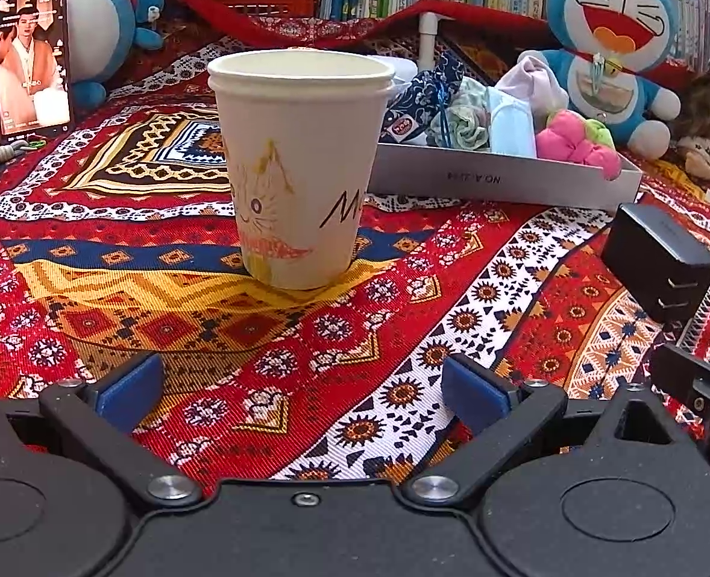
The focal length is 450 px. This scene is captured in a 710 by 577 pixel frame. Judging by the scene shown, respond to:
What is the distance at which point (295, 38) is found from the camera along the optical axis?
491mm

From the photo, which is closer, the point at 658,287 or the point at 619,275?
the point at 658,287

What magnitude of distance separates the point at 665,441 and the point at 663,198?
0.37 m

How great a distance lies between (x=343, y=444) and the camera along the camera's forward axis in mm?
140

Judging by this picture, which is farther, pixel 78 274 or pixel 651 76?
pixel 651 76

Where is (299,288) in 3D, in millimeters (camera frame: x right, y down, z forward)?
(-25, 0, 201)

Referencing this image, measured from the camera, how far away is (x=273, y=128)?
15.2 centimetres

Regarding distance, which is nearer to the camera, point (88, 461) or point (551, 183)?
point (88, 461)

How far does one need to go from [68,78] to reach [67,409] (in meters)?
0.41

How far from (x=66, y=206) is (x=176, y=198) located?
75 millimetres

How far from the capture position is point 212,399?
147mm

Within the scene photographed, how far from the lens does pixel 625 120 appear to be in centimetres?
45.0

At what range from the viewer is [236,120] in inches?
6.16

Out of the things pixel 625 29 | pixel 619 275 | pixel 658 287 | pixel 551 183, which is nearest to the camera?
pixel 658 287

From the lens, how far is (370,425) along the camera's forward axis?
0.15m

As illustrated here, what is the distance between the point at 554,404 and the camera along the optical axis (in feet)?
0.29

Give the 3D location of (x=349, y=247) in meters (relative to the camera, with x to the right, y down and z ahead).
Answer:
(-0.002, -0.018, 0.203)

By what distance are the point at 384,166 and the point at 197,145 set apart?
155mm

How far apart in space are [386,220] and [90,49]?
39.1 cm

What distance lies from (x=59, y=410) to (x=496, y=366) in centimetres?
15.3

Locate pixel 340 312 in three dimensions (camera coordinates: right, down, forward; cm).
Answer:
(-0.6, 1.0, 19.0)

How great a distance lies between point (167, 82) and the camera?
1.602ft

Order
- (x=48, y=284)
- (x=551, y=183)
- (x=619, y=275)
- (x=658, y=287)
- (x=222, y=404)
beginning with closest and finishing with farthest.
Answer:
(x=222, y=404) < (x=48, y=284) < (x=658, y=287) < (x=619, y=275) < (x=551, y=183)
